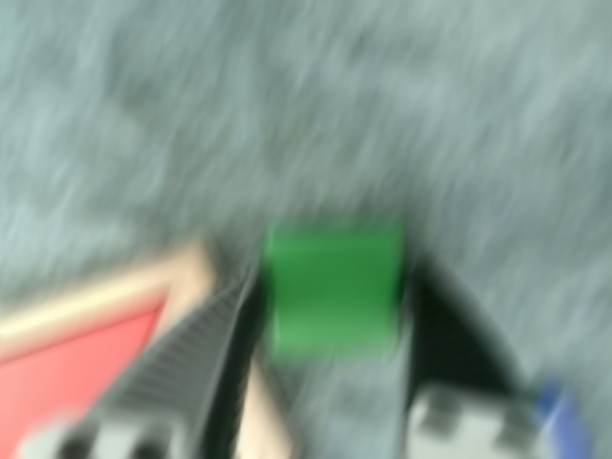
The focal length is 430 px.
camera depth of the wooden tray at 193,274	11.2cm
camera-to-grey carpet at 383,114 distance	10.9cm
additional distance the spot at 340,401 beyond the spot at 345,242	2.1cm
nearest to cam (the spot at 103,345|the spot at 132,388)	the spot at 132,388
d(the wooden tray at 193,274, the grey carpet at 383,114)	6.3cm
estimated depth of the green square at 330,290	11.5cm
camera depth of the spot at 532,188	11.3cm
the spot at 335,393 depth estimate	13.1cm
